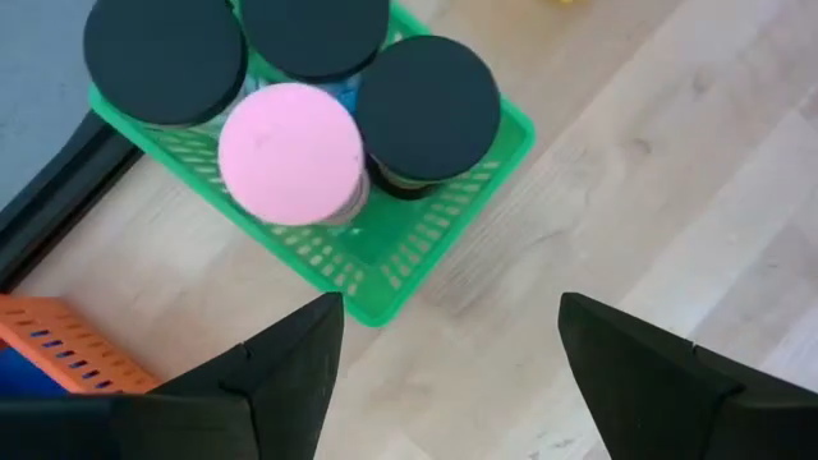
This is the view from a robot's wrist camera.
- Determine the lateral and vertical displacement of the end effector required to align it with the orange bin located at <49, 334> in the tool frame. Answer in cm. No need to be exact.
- Left 18 cm, then down 5 cm
